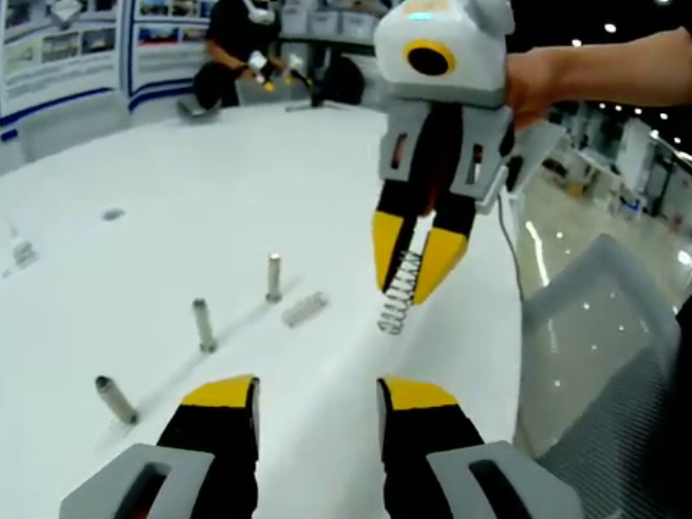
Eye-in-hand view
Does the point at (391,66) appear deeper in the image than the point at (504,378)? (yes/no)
No
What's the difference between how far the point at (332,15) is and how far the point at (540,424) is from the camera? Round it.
Roughly 67 in
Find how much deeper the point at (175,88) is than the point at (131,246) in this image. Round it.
Roughly 60 in
